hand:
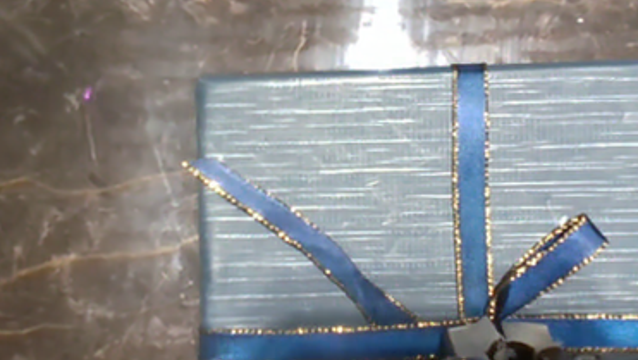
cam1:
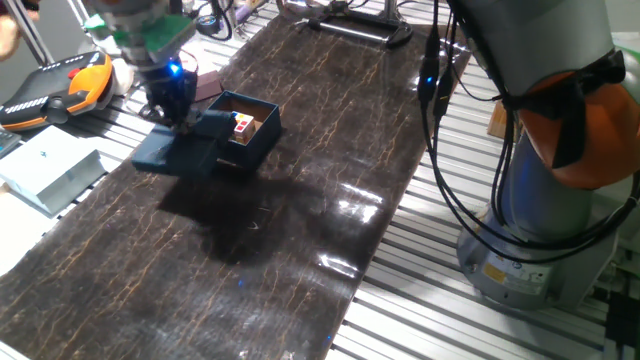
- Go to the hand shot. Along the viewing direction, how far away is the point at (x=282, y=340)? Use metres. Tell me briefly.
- The camera is 0.237 metres from the point at (x=282, y=340).
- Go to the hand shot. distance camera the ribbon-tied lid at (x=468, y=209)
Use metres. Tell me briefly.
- It's roughly 0.233 metres from the lens.
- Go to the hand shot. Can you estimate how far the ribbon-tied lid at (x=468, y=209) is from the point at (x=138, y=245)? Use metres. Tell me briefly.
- Roughly 0.104 metres.
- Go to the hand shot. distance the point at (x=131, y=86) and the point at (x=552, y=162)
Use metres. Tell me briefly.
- Estimated: 0.136 metres.
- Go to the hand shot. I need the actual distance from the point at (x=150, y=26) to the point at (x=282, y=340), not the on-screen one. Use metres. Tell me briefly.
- I get 0.108 metres.
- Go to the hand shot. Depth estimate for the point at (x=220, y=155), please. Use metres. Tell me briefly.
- Close to 0.250 metres.
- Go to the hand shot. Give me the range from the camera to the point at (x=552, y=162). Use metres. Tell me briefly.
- It's 0.243 metres away.
